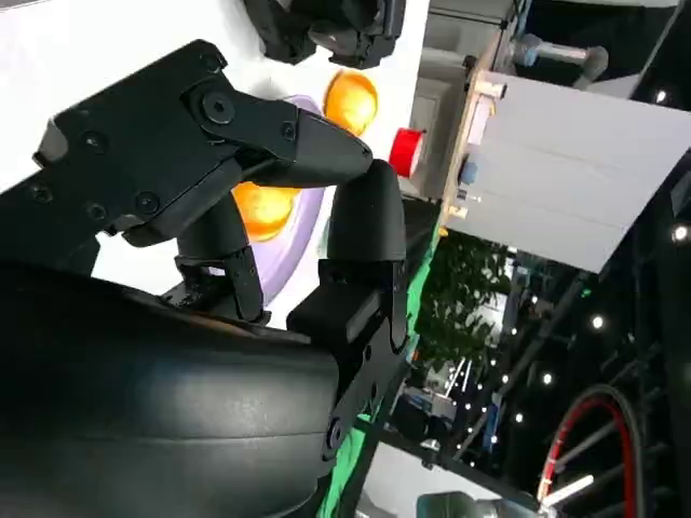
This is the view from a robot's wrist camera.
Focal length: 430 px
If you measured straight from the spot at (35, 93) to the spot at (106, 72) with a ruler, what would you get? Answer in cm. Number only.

3.6

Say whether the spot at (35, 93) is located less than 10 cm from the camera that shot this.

No

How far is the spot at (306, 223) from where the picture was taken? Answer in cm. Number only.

45.9

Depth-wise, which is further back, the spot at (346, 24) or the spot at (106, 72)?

spot at (346, 24)

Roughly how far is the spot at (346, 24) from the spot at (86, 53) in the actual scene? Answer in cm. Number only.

15.6

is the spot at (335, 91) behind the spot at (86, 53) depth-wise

Yes

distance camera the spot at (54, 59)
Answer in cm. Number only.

17.7

